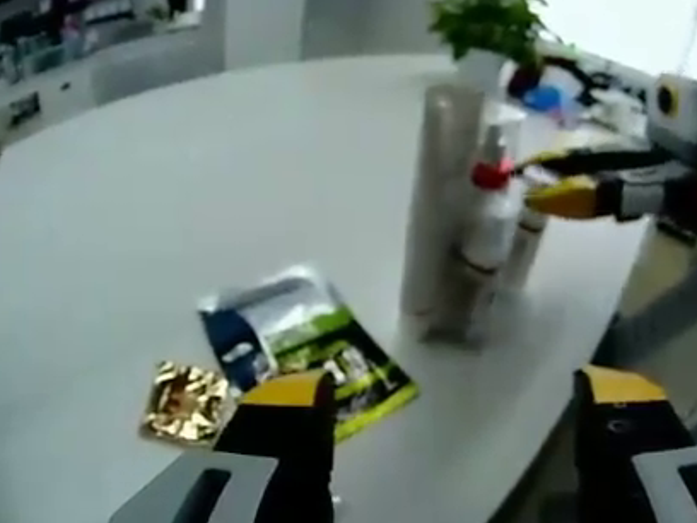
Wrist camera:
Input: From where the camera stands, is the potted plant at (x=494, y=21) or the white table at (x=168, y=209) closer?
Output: the white table
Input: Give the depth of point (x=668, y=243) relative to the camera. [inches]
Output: 58.9 inches
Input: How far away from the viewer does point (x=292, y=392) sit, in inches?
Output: 3.9 inches
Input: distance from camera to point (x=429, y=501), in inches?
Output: 7.0 inches
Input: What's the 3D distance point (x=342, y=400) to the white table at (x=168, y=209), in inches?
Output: 12.4 inches
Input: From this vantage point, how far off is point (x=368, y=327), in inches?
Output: 11.1 inches
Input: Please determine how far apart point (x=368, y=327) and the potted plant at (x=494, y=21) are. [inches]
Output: 36.7 inches
